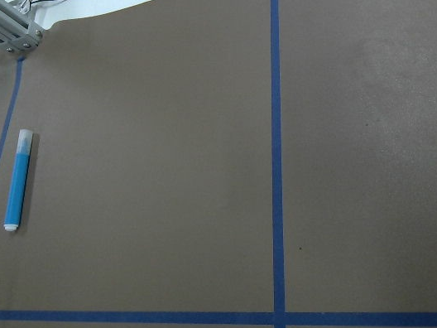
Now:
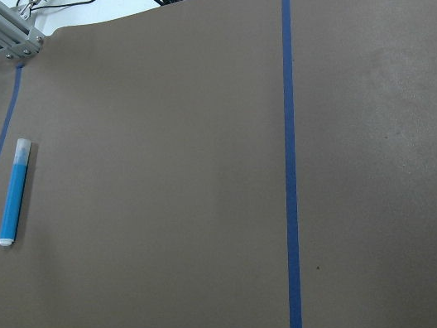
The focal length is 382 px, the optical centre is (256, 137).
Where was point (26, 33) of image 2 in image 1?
[26, 27]
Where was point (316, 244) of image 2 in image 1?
[299, 226]
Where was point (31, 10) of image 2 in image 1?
[31, 3]
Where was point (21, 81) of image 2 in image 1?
[22, 74]
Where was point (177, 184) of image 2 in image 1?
[170, 171]
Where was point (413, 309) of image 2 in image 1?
[387, 285]
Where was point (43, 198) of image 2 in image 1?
[45, 185]
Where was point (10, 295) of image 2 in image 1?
[16, 276]
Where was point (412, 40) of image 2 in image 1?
[394, 30]
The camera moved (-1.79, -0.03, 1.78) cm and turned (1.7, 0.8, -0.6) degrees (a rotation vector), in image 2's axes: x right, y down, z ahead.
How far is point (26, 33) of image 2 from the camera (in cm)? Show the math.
In image 1: (26, 27)
Lens distortion: small
Corrected for the turn = (26, 27) rotated by (-1.7, -0.8, 0.6) degrees = (22, 36)
Shift in x = 22 - 26 = -4 px, too small to triangulate
Depth ~ 54.7 cm
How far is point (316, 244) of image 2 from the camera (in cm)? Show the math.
In image 1: (299, 226)
Lens distortion: small
Corrected for the turn = (299, 226) rotated by (-1.7, -0.8, 0.6) degrees = (293, 238)
Shift in x = 293 - 316 = -23 px
Pixels from centre = 293 - 256 = 37 px
Depth = (focal length * move right - pixels from centre * move ahead) / shift = (382 * (-1.79) - 37 * 1.78) / (-23) = (-683.78 - 65.86) / (-23) = -749.64 / (-23) = 32.6 cm
